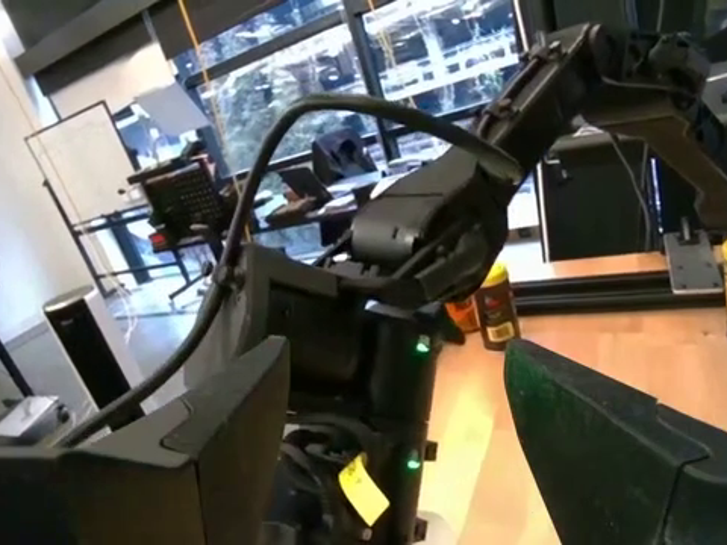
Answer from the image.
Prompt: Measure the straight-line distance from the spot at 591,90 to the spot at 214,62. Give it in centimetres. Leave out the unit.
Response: 375.6

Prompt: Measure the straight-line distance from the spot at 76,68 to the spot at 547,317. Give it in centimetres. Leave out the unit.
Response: 447.9

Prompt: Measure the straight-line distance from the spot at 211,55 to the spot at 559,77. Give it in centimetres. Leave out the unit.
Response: 377.5

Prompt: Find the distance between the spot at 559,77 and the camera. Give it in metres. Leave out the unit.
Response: 0.316

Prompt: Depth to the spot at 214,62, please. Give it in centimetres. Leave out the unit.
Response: 357.4

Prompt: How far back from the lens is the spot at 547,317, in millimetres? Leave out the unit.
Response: 679

